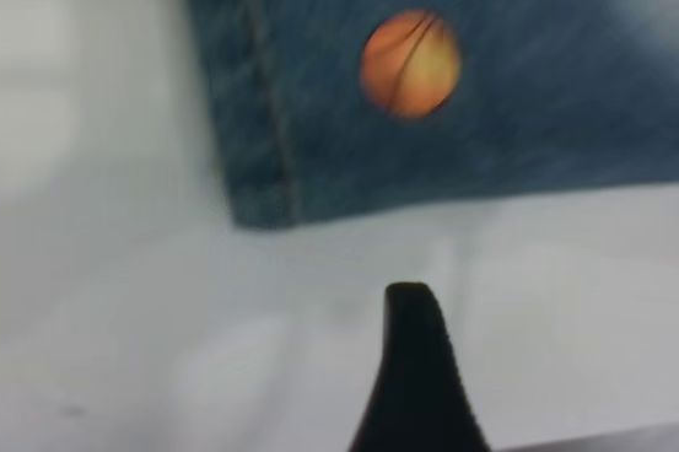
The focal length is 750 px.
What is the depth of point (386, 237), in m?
0.209
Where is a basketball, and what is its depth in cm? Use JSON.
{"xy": [410, 64], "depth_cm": 20.2}
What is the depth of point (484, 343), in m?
0.220
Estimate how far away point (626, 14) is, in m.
0.211
